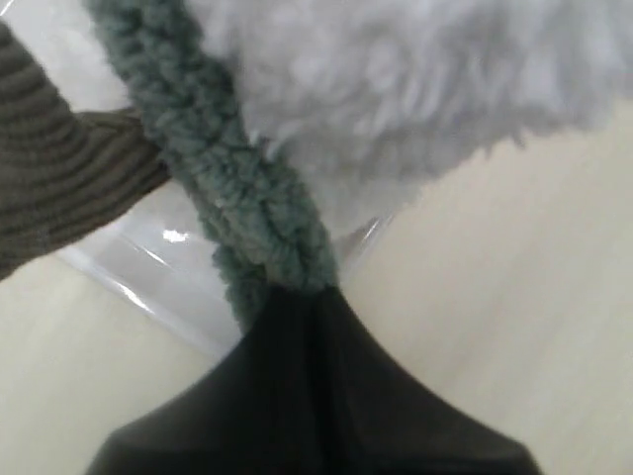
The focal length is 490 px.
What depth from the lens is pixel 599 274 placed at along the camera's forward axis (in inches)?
9.14

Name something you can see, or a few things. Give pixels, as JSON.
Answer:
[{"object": "green strip", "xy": [238, 189]}]

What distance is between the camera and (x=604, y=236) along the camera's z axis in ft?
0.758

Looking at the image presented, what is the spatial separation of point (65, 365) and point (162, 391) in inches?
1.63

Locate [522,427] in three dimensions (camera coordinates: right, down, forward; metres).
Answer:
(0.099, 0.100, 0.233)

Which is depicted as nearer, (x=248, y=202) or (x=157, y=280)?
(x=248, y=202)

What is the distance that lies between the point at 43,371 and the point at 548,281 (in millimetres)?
227

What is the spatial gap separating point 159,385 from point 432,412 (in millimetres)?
173

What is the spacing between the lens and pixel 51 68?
19.6 centimetres

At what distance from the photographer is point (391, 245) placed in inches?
8.64

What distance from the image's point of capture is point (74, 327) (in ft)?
0.675

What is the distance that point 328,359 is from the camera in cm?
8.4

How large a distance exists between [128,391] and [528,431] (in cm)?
18.5

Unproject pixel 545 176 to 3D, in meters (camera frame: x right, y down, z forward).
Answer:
(0.107, -0.018, 0.226)

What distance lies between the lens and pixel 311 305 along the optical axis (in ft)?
0.347

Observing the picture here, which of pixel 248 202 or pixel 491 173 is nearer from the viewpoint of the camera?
pixel 248 202

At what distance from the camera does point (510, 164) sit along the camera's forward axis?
0.734 ft

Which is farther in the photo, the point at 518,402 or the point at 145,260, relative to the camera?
the point at 518,402
